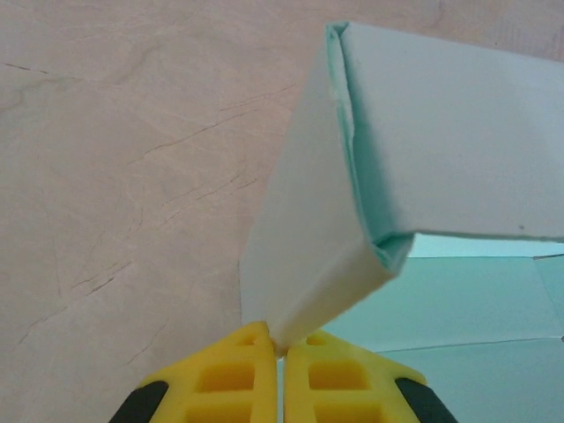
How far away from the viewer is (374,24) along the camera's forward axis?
27.1 cm

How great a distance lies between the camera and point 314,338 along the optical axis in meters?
0.080

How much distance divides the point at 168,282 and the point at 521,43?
0.393 m

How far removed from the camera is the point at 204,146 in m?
0.163

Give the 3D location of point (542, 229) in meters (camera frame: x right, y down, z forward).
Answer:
(0.038, 0.002, 0.049)

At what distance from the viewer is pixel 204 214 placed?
0.145 metres

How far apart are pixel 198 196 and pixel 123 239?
0.035 metres

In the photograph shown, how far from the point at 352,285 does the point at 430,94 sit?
35mm

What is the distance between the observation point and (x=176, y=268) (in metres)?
0.131

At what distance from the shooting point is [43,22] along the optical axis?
176mm

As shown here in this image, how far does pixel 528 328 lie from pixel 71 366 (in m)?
0.185

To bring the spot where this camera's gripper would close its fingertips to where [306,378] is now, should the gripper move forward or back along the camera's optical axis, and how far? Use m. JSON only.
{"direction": "back", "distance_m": 0.029}

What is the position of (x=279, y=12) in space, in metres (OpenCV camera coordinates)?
(0.002, -0.141, 0.242)

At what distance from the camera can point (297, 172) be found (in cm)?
7.7

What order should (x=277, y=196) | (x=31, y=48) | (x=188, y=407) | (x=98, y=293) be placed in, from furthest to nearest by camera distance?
(x=31, y=48), (x=98, y=293), (x=277, y=196), (x=188, y=407)

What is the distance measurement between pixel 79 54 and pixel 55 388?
0.153m

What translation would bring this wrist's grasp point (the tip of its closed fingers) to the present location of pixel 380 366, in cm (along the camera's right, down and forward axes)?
(1.9, -0.5, -2.6)

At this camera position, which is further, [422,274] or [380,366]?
[422,274]

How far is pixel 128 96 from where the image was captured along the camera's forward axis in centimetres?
16.7

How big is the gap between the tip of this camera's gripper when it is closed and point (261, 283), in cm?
1.7

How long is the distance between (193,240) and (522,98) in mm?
113

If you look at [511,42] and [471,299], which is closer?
[471,299]

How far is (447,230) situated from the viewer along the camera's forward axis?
0.150ft

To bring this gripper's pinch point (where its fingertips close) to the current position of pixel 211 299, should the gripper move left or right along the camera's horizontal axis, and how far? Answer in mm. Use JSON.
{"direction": "left", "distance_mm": 25}

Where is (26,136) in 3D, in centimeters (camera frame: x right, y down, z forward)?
(-10.3, -3.2, 14.1)

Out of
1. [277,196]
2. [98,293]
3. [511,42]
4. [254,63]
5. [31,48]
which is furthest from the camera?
[511,42]
